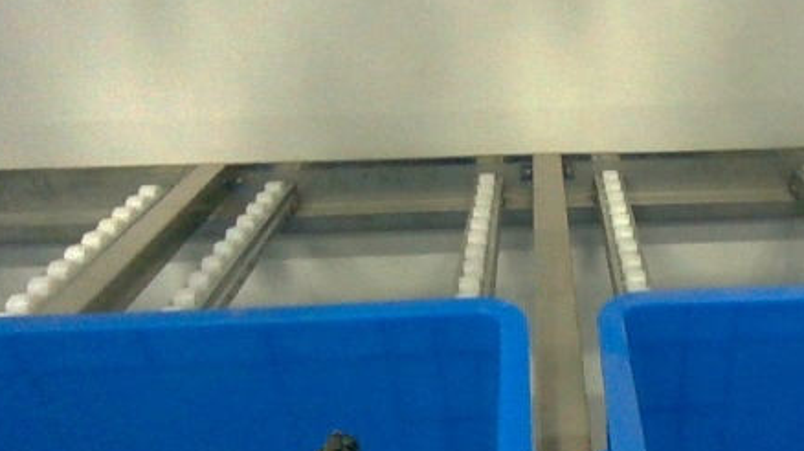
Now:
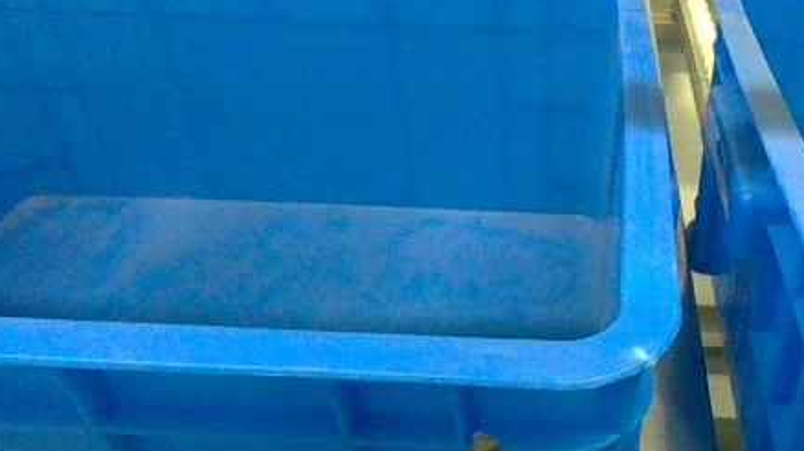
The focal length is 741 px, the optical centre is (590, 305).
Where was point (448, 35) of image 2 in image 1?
[338, 367]
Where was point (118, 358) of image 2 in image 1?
out of view
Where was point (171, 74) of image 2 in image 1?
[50, 419]
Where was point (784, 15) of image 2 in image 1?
[672, 324]
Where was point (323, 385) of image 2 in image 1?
out of view
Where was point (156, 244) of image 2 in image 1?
out of view
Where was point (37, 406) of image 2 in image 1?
out of view
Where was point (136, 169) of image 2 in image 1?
out of view
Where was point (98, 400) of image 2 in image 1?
out of view
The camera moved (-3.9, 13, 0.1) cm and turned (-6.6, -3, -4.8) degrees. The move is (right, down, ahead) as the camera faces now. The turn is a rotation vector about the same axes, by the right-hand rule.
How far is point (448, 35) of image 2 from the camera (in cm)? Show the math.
Match in image 1: (338, 367)
Lens distortion: small
With the camera's turn undone = (338, 367) rotated by (6.6, 3, 4.8) degrees = (380, 262)
Parallax in y = 262 - 35 = 227 px
Pixels from centre = 262 - 305 = -43 px
Depth = (focal length * move down - pixels from centre * move ahead) / parallax = (741 * 13 - (-43) * 0.1) / 227 = (9633 - (-4.3)) / 227 = 9637.3 / 227 = 42.5 cm
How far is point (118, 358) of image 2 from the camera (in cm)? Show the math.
Match in image 1: out of view, so can't triangulate
Depth ~ 16.0 cm
